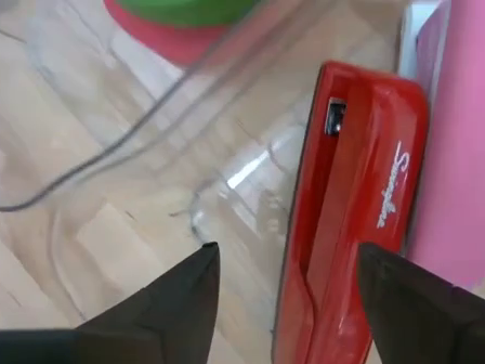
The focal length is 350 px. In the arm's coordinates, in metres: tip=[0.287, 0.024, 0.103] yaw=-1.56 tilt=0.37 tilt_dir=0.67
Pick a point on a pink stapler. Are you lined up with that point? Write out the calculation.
Pink stapler: pixel (472, 142)
Where the gripper would land: (313, 223)
Offset right in the picture ~ 0.064 m
Offset up in the picture ~ 0.038 m
Picture right, in the arm's axes = (cos(yaw), sin(yaw)) = (cos(-1.56), sin(-1.56)) = (0.011, -1.000)
Picture up, in the arm's axes = (-sin(yaw), cos(yaw)) = (1.000, 0.011)
Move = offset right * picture right + offset up * picture up = 0.064 * (0.011, -1.000) + 0.038 * (1.000, 0.011) = (0.039, -0.064) m
New position = tip + move = (0.287, 0.024) + (0.039, -0.064) = (0.326, -0.040) m
Length of the move = sqrt(0.039**2 + (-0.064)**2) = 0.075 m
Lined up (within 0.02 m)? 0.075 >= 0.02, so no
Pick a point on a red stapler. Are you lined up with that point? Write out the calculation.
Red stapler: pixel (348, 218)
Where the gripper would land: (313, 223)
Offset right in the picture ~ 0.017 m
Offset up in the picture ~ 0.007 m
Picture right, in the arm's axes = (cos(yaw), sin(yaw)) = (cos(-1.56), sin(-1.56)) = (0.011, -1.000)
Picture up, in the arm's axes = (-sin(yaw), cos(yaw)) = (1.000, 0.011)
Move = offset right * picture right + offset up * picture up = 0.017 * (0.011, -1.000) + 0.007 * (1.000, 0.011) = (0.007, -0.017) m
New position = tip + move = (0.287, 0.024) + (0.007, -0.017) = (0.294, 0.007) m
Length of the move = sqrt(0.007**2 + (-0.017)**2) = 0.018 m
Lined up (within 0.02 m)? 0.018 < 0.02, so yes
